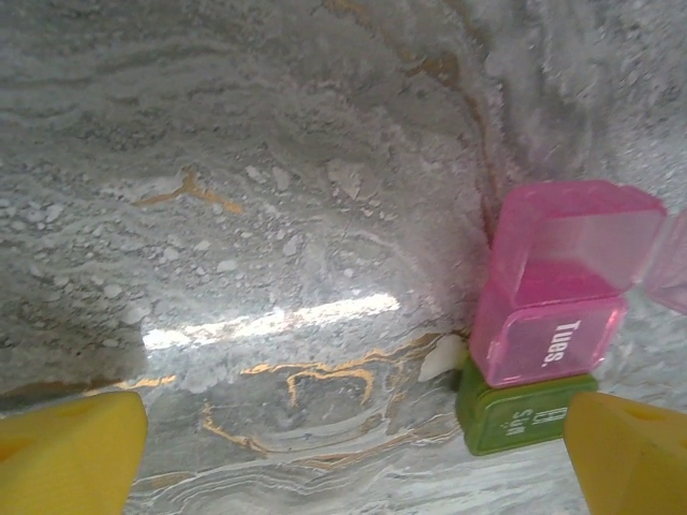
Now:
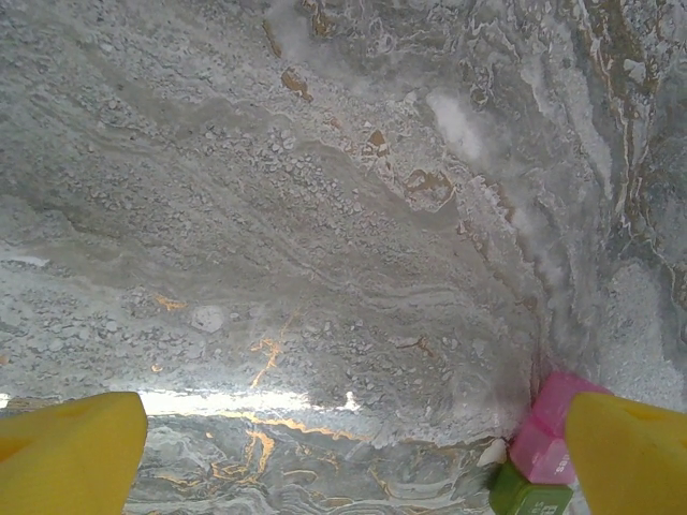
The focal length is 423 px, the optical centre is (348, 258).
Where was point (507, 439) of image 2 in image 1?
[464, 333]
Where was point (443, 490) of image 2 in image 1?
[369, 425]
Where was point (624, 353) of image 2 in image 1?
[666, 156]
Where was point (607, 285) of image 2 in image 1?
[618, 12]
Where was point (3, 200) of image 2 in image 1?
out of view
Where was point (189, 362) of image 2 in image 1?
out of view
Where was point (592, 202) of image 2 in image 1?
out of view
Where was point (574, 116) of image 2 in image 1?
out of view
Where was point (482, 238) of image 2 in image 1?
out of view
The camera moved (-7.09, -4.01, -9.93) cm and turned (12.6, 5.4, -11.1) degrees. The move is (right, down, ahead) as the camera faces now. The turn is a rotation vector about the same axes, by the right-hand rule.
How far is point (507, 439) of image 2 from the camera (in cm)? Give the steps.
Match in image 1: (464, 333)
Lens distortion: small
With the camera's turn undone = (464, 333) rotated by (-12.6, -5.4, 11.1) degrees = (402, 450)
Shift in x = 402 - 507 = -105 px
Pixels from centre = 402 - 348 = 54 px
Depth = (focal length * move right - pixels from centre * move ahead) / shift = (423 * (-7.09) - 54 * (-9.93)) / (-105) = (-2999.07 - (-536.22)) / (-105) = -2462.85 / (-105) = 23.5 cm
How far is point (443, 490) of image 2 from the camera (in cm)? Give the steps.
Match in image 1: (369, 425)
Lens distortion: small
With the camera's turn undone = (369, 425) rotated by (-12.6, -5.4, 11.1) degrees = (283, 542)
Shift in x = 283 - 443 = -160 px
Pixels from centre = 283 - 348 = -65 px
Depth = (focal length * move right - pixels from centre * move ahead) / shift = (423 * (-7.09) - (-65) * (-9.93)) / (-160) = (-2999.07 - 645.45) / (-160) = -3644.52 / (-160) = 22.8 cm
